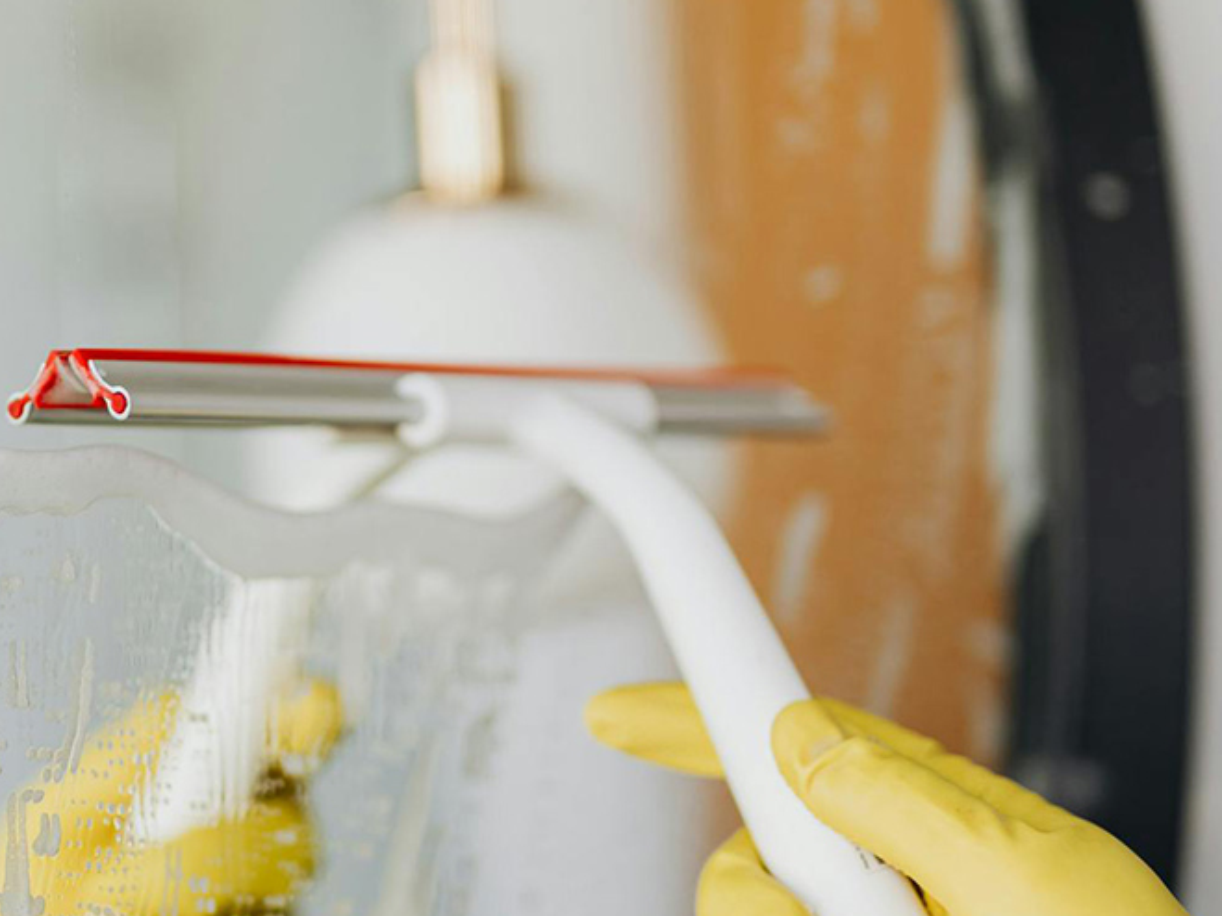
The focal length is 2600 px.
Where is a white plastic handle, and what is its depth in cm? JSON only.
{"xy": [740, 733], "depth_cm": 51.8}
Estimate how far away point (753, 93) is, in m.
0.708
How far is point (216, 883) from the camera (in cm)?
54.9
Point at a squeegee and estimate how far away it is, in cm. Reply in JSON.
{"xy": [672, 573], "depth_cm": 53.9}
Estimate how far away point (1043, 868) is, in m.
0.492
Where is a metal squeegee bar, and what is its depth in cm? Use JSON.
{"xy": [375, 390], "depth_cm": 55.2}
